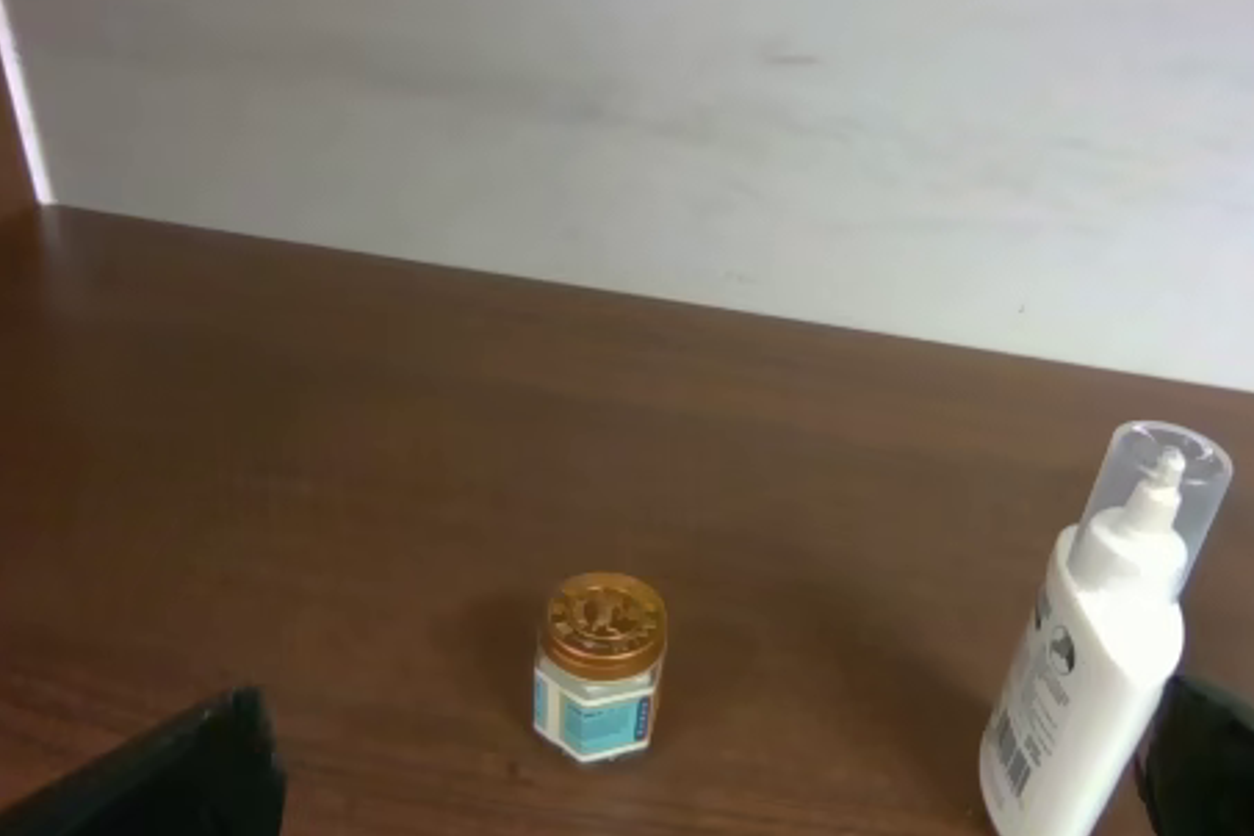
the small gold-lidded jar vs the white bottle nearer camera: white bottle
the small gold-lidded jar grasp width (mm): 37
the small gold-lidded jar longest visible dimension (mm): 60
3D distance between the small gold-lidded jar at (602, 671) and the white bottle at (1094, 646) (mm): 138
